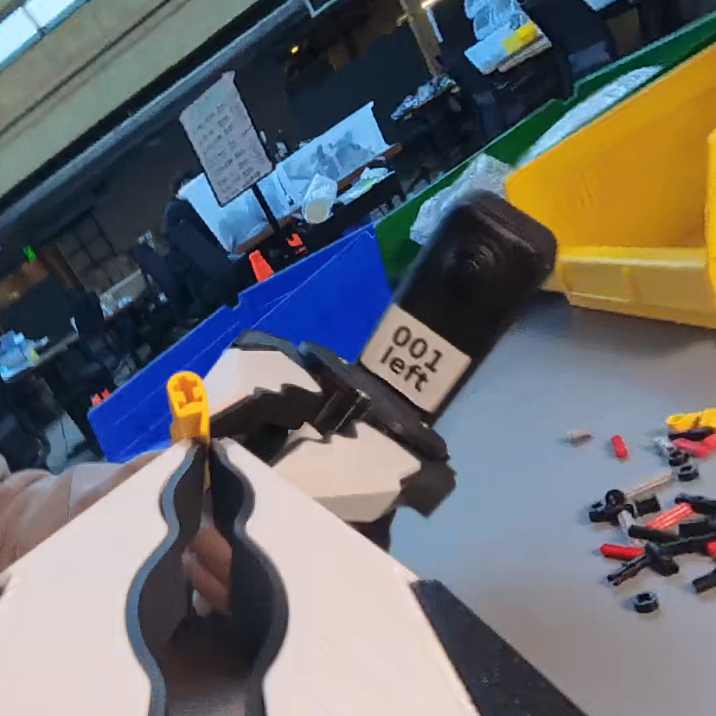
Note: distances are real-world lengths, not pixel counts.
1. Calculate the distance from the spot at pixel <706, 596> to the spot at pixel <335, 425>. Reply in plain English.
Best guess: 13.5cm.
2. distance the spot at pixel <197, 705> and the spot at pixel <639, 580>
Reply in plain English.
The distance is about 19.8cm.
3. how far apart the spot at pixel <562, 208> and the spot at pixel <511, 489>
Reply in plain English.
About 26.0cm apart.
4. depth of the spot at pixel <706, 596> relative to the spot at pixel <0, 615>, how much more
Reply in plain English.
16.5cm more distance.
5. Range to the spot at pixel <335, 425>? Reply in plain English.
Around 26.9cm.
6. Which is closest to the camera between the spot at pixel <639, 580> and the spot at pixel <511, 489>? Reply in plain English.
The spot at pixel <639, 580> is closest.
